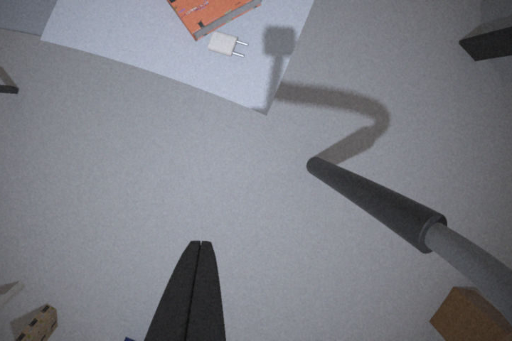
Question: Estimate the left/right move needed to align the gripper with the surface at x=190, y=39.
Answer: left 5.0 cm

Question: How much left-right adjustment before the fingers are lined up with the charger at x=224, y=44?
Answer: right 0.2 cm

Question: In this wrist-cam shot, is the surface at x=146, y=10 right of the fingers?
Answer: no

